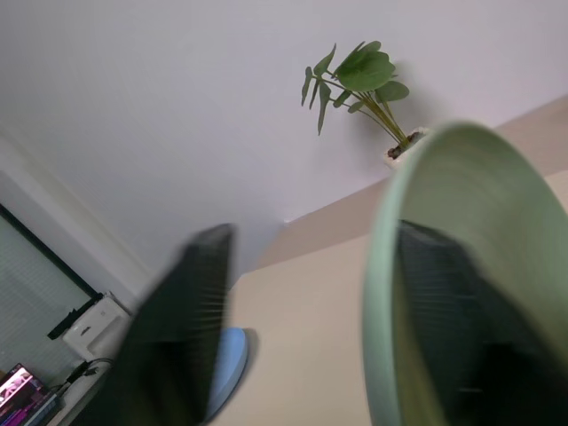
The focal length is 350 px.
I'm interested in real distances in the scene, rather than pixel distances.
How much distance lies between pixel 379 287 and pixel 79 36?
110.4cm

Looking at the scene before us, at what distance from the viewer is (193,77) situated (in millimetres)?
827

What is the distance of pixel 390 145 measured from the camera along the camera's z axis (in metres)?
0.69

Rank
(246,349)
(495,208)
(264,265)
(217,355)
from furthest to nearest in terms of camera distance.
1. (264,265)
2. (246,349)
3. (495,208)
4. (217,355)

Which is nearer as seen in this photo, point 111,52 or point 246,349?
point 246,349

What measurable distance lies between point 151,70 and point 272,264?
0.57m

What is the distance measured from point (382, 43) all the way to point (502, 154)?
1.709 feet

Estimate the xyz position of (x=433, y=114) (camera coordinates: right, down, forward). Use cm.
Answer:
(27.7, -17.6, 62.4)

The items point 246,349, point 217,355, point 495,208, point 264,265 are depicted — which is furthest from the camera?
point 264,265

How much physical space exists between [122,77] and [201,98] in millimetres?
255

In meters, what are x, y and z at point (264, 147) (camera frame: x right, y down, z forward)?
(-0.037, -0.157, 0.848)

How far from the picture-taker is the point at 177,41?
2.595ft

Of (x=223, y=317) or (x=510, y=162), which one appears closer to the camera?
(x=223, y=317)

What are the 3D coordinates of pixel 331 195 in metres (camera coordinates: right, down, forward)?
(0.124, -0.041, 0.838)

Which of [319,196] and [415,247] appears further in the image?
[319,196]

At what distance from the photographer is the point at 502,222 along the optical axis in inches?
6.40

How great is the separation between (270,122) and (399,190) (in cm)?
72.9

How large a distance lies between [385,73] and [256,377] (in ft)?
1.54

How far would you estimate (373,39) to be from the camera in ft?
1.99

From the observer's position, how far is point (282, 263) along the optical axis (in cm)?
73.8

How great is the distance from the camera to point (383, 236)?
0.309ft

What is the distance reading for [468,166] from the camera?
0.15m

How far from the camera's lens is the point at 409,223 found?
3.69 inches
